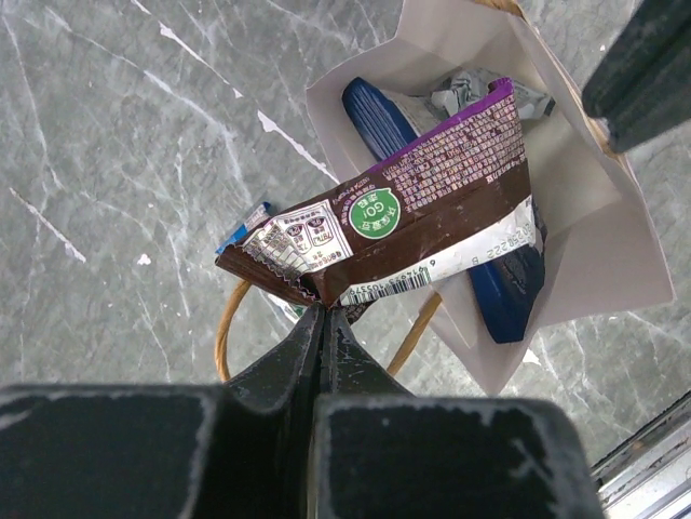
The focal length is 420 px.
**Question:** Distance from camera: which is greater, the spot at pixel [35, 23] or the spot at pixel [302, 321]? Tell me briefly.
**Answer:** The spot at pixel [35, 23] is further away.

**Question:** From the camera's point of view, which is nearer: the spot at pixel [131, 235] or the spot at pixel [337, 52]? Tell me briefly.
**Answer:** Closer: the spot at pixel [337, 52]

**Question:** Quick one: depth of the spot at pixel [206, 69]? Tell me briefly.
**Answer:** Roughly 367 millimetres from the viewpoint.

